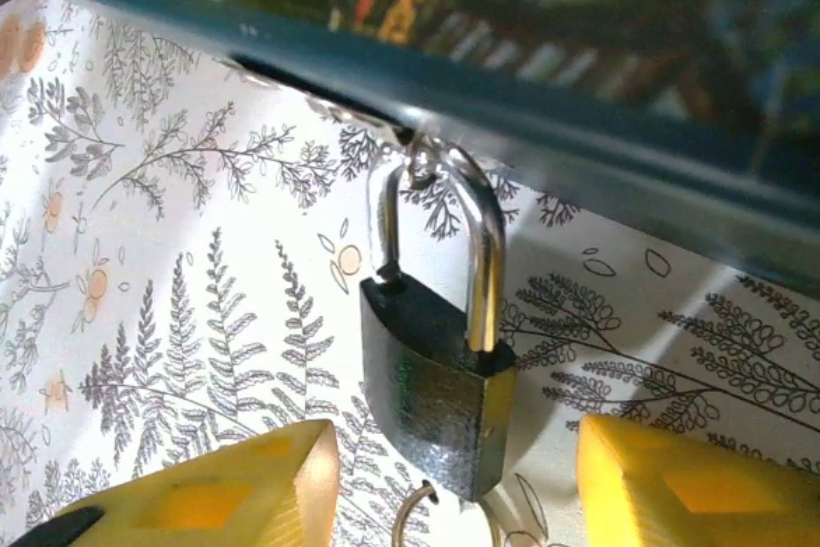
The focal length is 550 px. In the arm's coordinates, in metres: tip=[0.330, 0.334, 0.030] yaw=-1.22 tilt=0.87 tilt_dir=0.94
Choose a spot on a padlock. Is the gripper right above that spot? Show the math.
Padlock: at (440, 367)
Spot straight below the gripper: (458, 445)
Error right in the picture ≈ 0.004 m
Error up in the picture ≈ 0.012 m
Picture right, in the arm's axes = (cos(yaw), sin(yaw)) = (cos(-1.22), sin(-1.22)) = (0.344, -0.939)
Picture up, in the arm's axes = (-sin(yaw), cos(yaw)) = (0.939, 0.344)
Move = error right × picture right + error up × picture up = 0.004 × (0.344, -0.939) + 0.012 × (0.939, 0.344) = (0.013, 0.000) m
New position = tip + move = (0.330, 0.334) + (0.013, 0.000) = (0.343, 0.334) m
Distance to move = √(0.013² + 0.000²) = 0.013 m
Lined up (within 0.02 m)? 0.013 < 0.02, so yes
